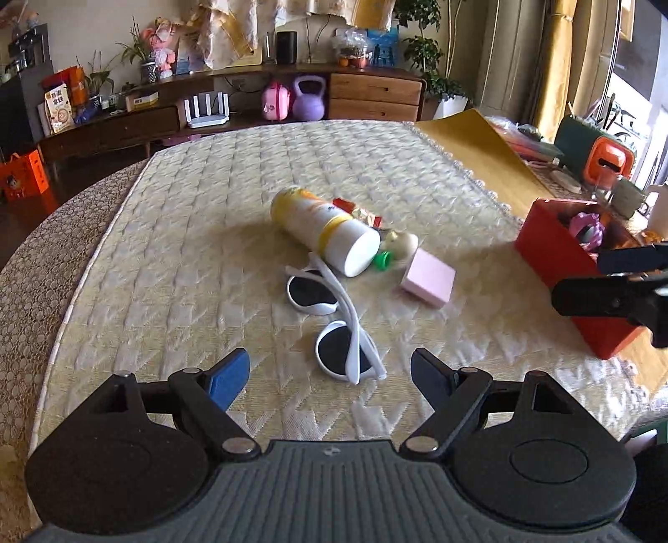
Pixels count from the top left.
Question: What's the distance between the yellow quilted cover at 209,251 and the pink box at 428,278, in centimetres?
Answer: approximately 20.6 centimetres

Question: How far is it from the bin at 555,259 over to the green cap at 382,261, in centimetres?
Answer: approximately 18.9 centimetres

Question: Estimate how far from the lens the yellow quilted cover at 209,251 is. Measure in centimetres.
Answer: approximately 29.1 centimetres

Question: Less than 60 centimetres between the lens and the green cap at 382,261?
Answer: yes

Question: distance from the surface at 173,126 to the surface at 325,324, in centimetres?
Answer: approximately 175.5 centimetres

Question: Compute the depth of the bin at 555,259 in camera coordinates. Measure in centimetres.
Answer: approximately 26.4 centimetres

